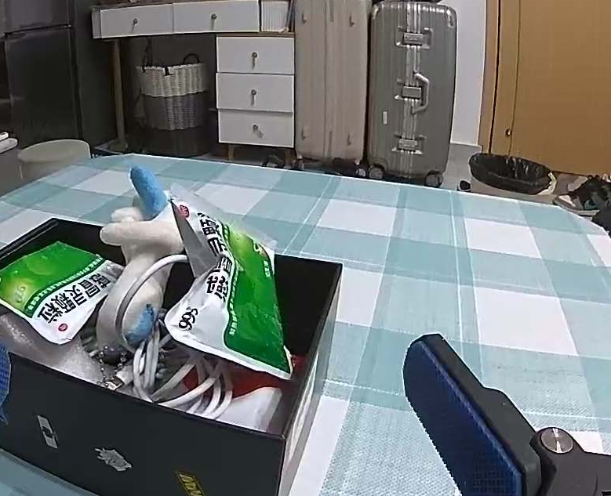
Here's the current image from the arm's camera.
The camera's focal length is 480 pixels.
Camera-wise, the black box located at (154, 454) or the table located at (499, 289), which is closer? -> black box
is the camera less than 9.7 centimetres away from the blue ear located at (149, 190) -> No
Out of point (13, 382) and point (309, 437), which one is the farther away? -> point (309, 437)
